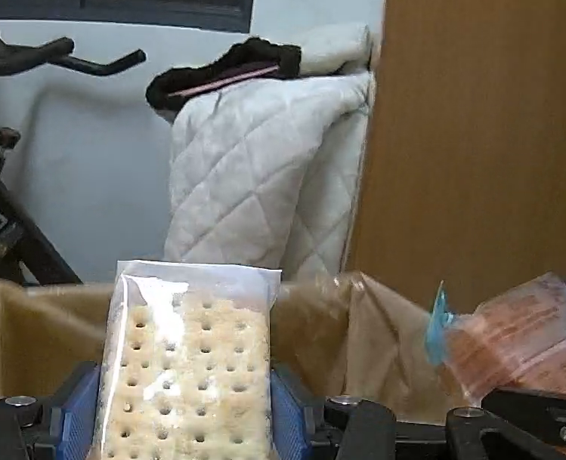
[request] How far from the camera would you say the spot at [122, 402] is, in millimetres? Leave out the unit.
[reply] 133
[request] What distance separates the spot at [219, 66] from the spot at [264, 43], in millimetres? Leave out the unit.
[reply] 102
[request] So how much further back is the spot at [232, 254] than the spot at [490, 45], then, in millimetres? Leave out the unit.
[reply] 208
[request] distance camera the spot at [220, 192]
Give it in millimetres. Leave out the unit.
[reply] 891
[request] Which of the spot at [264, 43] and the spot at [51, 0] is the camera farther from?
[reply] spot at [51, 0]
